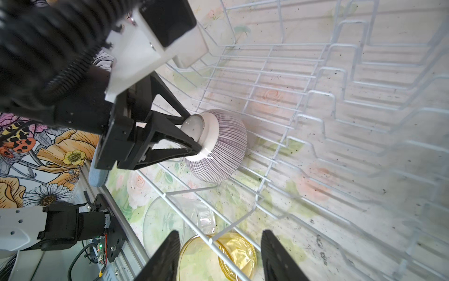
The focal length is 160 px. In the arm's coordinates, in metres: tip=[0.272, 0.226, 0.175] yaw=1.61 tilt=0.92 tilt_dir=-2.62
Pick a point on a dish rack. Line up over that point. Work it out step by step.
Dish rack: at (329, 74)
Going straight down, the gripper lands at: (276, 217)
Offset right in the picture ≈ 0.099 m
Offset up in the picture ≈ 0.191 m
Picture right, in the arm's axes = (cos(yaw), sin(yaw)) = (cos(1.61), sin(1.61)) = (-0.039, 0.999)
Picture up, in the arm's axes = (-sin(yaw), cos(yaw)) = (-0.999, -0.039)
Move = offset right · picture right + offset up · picture up = 0.099 · (-0.039, 0.999) + 0.191 · (-0.999, -0.039) = (-0.195, 0.091) m
Target = tip + move = (0.272, 0.226) + (-0.195, 0.091) = (0.077, 0.317) m
Length of the move = √((-0.195)² + 0.091²) = 0.215 m
Lined up to begin with (within 0.02 m)? 0.215 ≥ 0.02, so no
